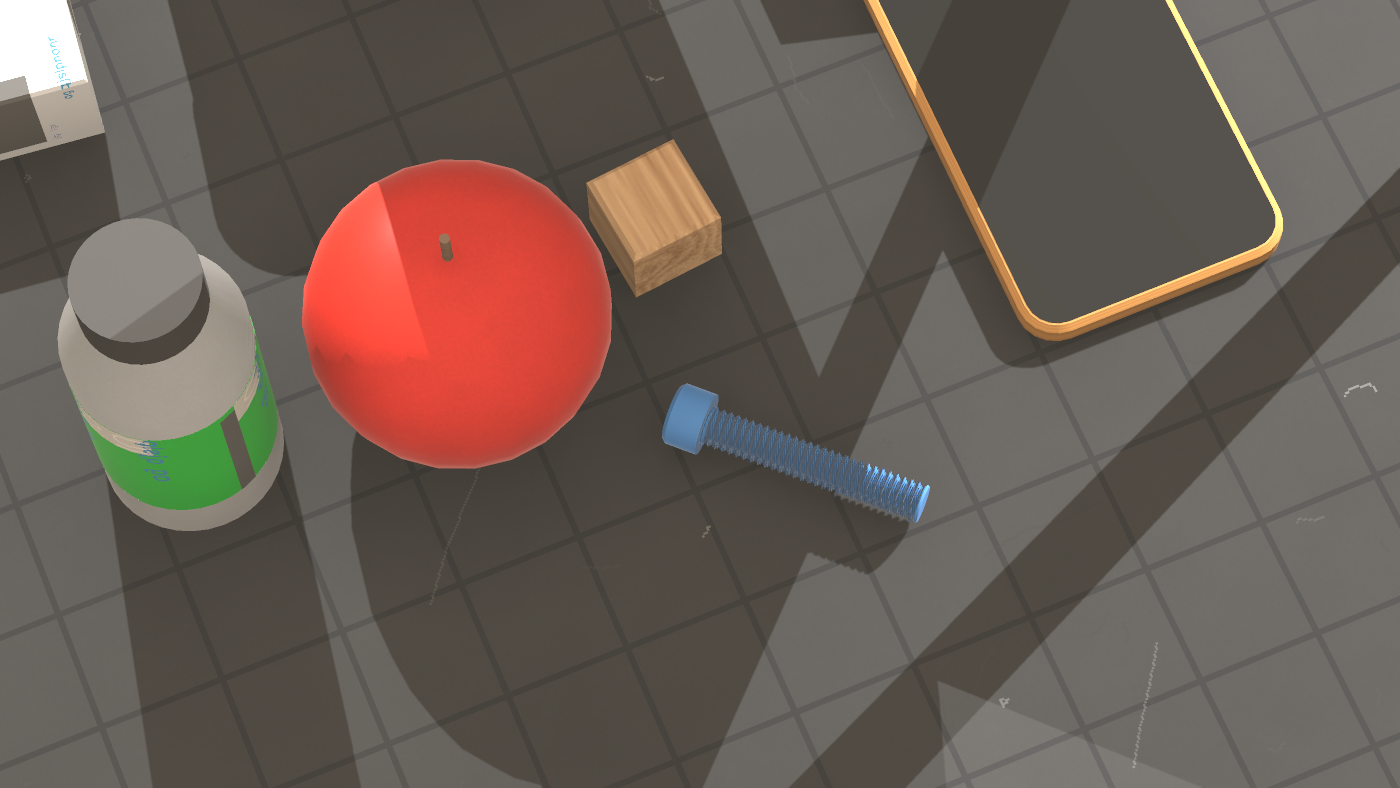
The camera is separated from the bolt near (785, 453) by one hundred centimetres.
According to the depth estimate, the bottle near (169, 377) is ninety-three centimetres from the camera.
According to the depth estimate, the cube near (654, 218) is one hundred centimetres from the camera.
